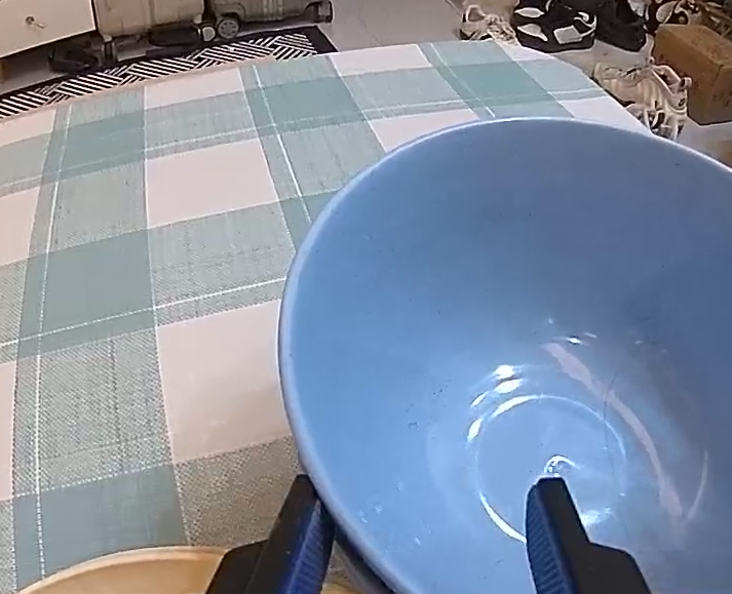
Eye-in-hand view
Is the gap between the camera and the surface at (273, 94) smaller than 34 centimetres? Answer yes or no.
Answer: No
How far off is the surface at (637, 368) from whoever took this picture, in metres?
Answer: 0.195
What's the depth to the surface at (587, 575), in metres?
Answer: 0.080
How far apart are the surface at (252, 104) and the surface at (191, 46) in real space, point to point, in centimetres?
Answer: 152.3
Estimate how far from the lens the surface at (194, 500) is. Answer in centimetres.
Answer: 26.3
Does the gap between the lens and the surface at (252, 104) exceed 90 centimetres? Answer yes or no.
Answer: No
